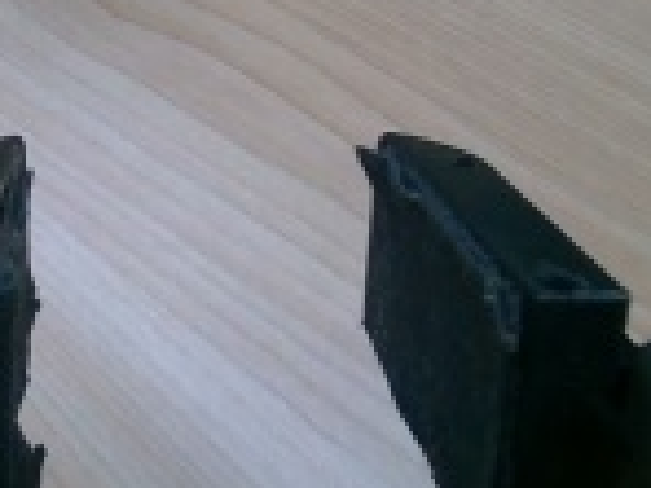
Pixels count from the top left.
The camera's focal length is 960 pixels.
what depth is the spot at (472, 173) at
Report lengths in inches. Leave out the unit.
3.8
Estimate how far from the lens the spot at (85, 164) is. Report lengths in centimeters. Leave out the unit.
20.6
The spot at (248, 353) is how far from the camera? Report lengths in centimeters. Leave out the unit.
18.8
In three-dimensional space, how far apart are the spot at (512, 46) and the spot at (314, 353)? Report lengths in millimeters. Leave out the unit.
107
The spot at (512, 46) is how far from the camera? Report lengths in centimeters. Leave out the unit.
25.4
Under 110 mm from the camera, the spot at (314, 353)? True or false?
false
